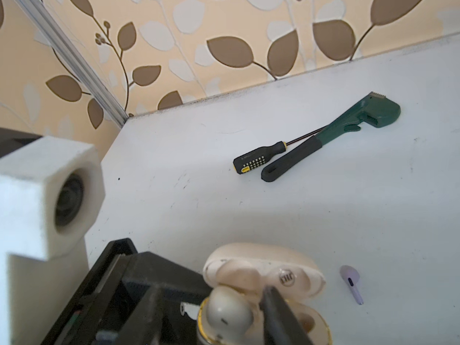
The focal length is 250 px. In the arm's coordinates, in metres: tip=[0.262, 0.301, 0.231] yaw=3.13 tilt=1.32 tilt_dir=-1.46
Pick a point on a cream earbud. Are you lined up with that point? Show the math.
Cream earbud: pixel (228, 311)
Spot straight below the gripper: (217, 308)
Error right in the picture ~ 0.005 m
Error up in the picture ~ -0.002 m
Picture right, in the arm's axes = (cos(yaw), sin(yaw)) = (cos(3.13), sin(3.13)) = (-1.000, 0.012)
Picture up, in the arm's axes = (-sin(yaw), cos(yaw)) = (-0.012, -1.000)
Move = error right * picture right + error up * picture up = 0.005 * (-1.000, 0.012) + (-0.002) * (-0.012, -1.000) = (-0.005, 0.002) m
Target = tip + move = (0.262, 0.301) + (-0.005, 0.002) = (0.257, 0.303) m
Distance to move = sqrt((-0.005)**2 + 0.002**2) = 0.005 m
Lined up (within 0.02 m)? 0.005 < 0.02, so yes
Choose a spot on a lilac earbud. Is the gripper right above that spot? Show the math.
Lilac earbud: pixel (352, 282)
Spot straight below the gripper: (217, 308)
Error right in the picture ~ 0.070 m
Error up in the picture ~ 0.073 m
Picture right, in the arm's axes = (cos(yaw), sin(yaw)) = (cos(3.13), sin(3.13)) = (-1.000, 0.012)
Picture up, in the arm's axes = (-sin(yaw), cos(yaw)) = (-0.012, -1.000)
Move = error right * picture right + error up * picture up = 0.070 * (-1.000, 0.012) + 0.073 * (-0.012, -1.000) = (-0.071, -0.072) m
Target = tip + move = (0.262, 0.301) + (-0.071, -0.072) = (0.191, 0.229) m
Distance to move = sqrt((-0.071)**2 + (-0.072)**2) = 0.101 m
Lined up (within 0.02 m)? 0.101 >= 0.02, so no
